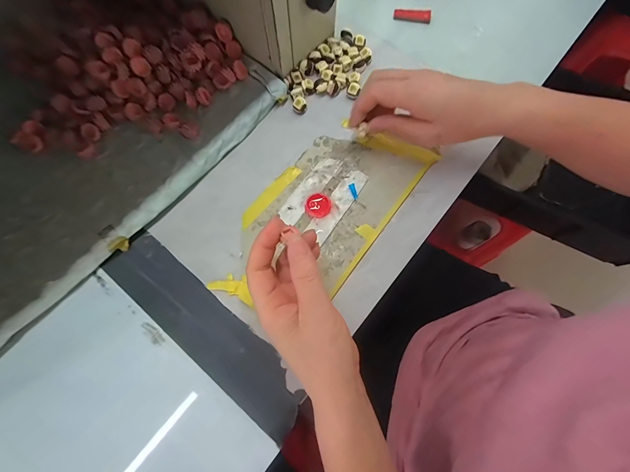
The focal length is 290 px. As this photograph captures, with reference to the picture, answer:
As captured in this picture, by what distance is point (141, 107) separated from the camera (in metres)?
0.336

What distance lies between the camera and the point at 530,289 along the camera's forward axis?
0.750 m

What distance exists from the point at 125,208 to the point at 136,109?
4.79 inches

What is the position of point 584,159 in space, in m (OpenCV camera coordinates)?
(0.265, -0.075, 0.285)

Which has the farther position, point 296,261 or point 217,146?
point 217,146

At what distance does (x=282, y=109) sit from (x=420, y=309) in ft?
1.308

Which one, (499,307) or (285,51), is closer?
(285,51)

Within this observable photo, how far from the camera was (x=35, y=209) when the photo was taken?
301mm

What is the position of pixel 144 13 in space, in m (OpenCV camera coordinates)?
(-0.210, -0.275, 0.358)

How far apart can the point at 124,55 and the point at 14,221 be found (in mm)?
212

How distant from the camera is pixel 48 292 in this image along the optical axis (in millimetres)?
272

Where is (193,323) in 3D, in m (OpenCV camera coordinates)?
(-0.116, 0.084, 0.277)

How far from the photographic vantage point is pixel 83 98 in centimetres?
32.7

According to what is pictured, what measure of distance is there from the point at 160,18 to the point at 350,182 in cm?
30.9

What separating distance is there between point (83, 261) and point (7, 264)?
7.4cm

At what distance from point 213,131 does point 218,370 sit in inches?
9.81

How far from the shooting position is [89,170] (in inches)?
12.24

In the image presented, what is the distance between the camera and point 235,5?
0.303m

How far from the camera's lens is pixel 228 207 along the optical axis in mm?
306

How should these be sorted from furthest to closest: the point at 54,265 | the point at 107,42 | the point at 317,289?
1. the point at 107,42
2. the point at 54,265
3. the point at 317,289

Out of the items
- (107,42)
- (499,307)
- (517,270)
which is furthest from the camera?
(517,270)

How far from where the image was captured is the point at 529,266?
72.1cm

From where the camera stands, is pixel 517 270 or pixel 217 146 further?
pixel 517 270
